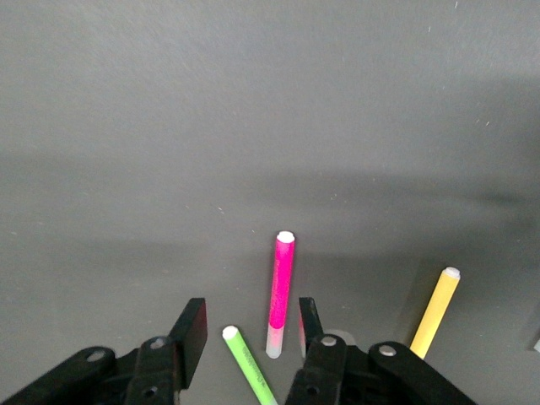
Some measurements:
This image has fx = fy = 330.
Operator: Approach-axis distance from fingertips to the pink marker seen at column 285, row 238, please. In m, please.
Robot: 0.133 meters
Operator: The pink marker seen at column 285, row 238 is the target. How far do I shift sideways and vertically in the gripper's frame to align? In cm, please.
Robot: right: 2.2 centimeters, up: 2.2 centimeters
